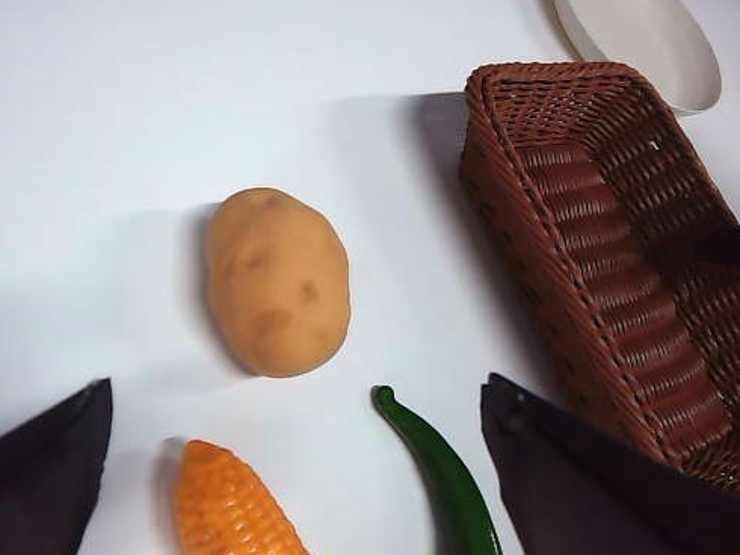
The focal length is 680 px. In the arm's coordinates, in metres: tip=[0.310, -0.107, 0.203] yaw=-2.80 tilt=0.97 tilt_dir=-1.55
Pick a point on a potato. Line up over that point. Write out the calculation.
Potato: at (275, 283)
Spot straight below the gripper: (108, 546)
Error right in the picture: about 0.043 m
Error up in the picture: about 0.096 m
Picture right, in the arm's axes = (cos(yaw), sin(yaw)) = (cos(-2.80), sin(-2.80)) = (-0.942, -0.335)
Picture up, in the arm's axes = (-sin(yaw), cos(yaw)) = (0.335, -0.942)
Move = error right * picture right + error up * picture up = 0.043 * (-0.942, -0.335) + 0.096 * (0.335, -0.942) = (-0.008, -0.105) m
Target = tip + move = (0.310, -0.107) + (-0.008, -0.105) = (0.302, -0.212) m
Length of the move = sqrt((-0.008)^2 + (-0.105)^2) = 0.105 m
Lined up before the move (within 0.02 m)? 0.105 >= 0.02, so no
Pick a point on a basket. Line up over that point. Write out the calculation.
Basket: at (604, 262)
Spot straight below the gripper: (108, 546)
Error right in the picture: about 0.297 m
Error up in the picture: about 0.191 m
Picture right, in the arm's axes = (cos(yaw), sin(yaw)) = (cos(-2.80), sin(-2.80)) = (-0.942, -0.335)
Picture up, in the arm's axes = (-sin(yaw), cos(yaw)) = (0.335, -0.942)
Move = error right * picture right + error up * picture up = 0.297 * (-0.942, -0.335) + 0.191 * (0.335, -0.942) = (-0.216, -0.279) m
Target = tip + move = (0.310, -0.107) + (-0.216, -0.279) = (0.094, -0.386) m
Length of the move = sqrt((-0.216)^2 + (-0.279)^2) = 0.353 m
Lined up before the move (within 0.02 m)? 0.353 >= 0.02, so no
